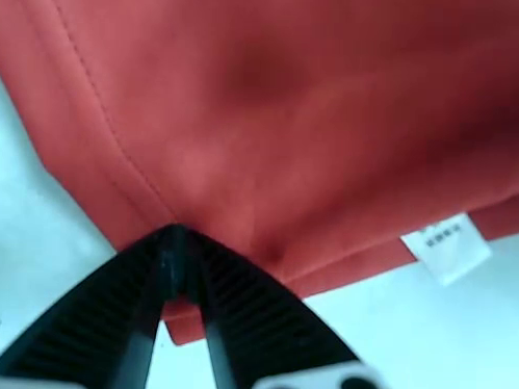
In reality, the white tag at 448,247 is 16 mm wide.
